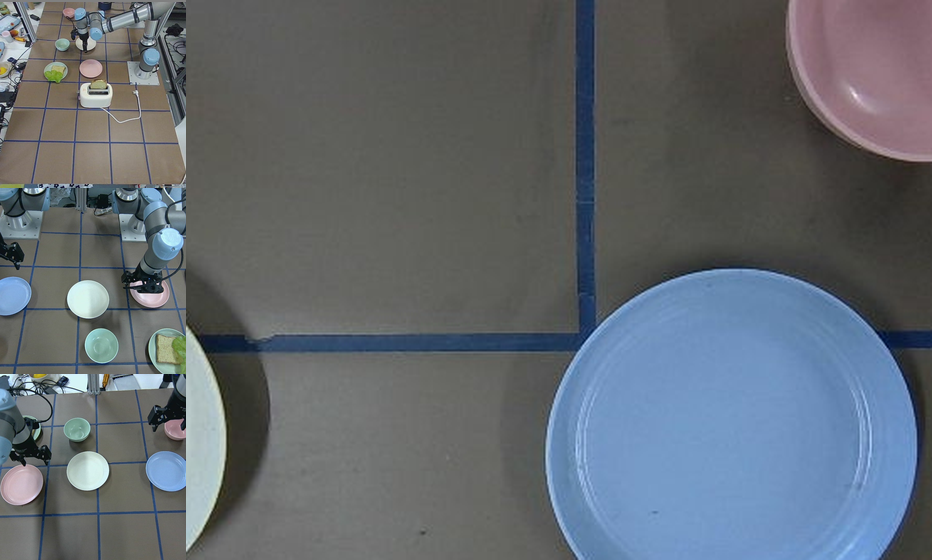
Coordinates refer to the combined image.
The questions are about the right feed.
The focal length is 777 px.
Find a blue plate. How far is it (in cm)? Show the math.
Location: (730, 447)
Edge pixels: (547, 452), (917, 452)
Apparent span = 917 - 547 = 370 px
Physical span ~ 20.2 cm
Depth = focal length * physical span / apparent span = 777 * 20.2 / 370 = 42.4 cm
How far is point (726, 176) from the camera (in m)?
0.430
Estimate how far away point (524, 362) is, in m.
0.439
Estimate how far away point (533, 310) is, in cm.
43.6
